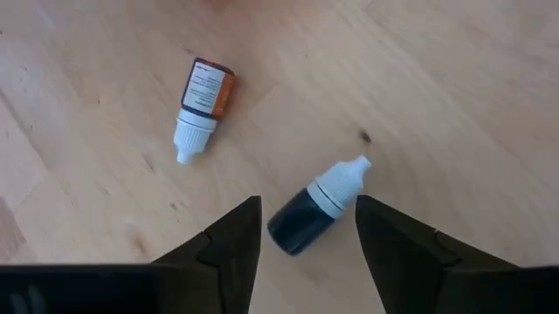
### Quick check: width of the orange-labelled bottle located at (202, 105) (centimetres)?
roughly 1.8 cm

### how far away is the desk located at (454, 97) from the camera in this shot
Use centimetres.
roughly 11.0 cm

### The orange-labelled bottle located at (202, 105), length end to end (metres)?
roughly 0.050 m

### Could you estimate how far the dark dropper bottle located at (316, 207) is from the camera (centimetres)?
roughly 10.9 cm

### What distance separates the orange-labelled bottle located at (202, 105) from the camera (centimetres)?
roughly 12.5 cm

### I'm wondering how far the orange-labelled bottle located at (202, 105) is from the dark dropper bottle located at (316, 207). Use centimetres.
roughly 6.7 cm

